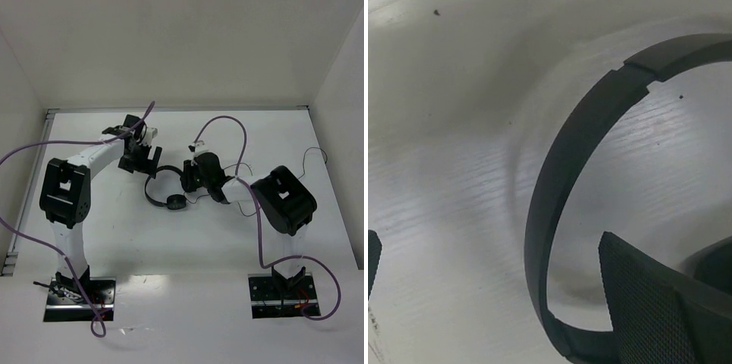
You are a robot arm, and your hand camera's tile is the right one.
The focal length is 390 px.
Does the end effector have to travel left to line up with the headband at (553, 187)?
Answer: No
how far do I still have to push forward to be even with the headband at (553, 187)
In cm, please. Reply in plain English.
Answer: Counting only the direction the gripper points, the headband at (553, 187) is ahead of the jaw tips by 0.9 centimetres.
